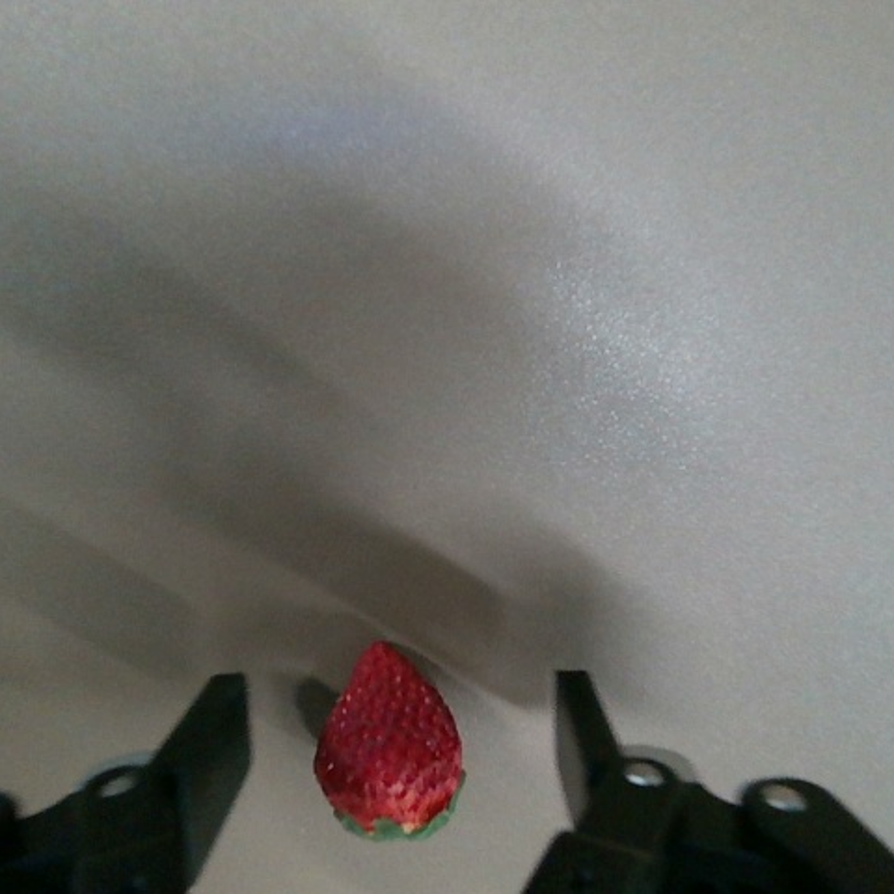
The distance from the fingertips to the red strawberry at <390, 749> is 3.0cm.
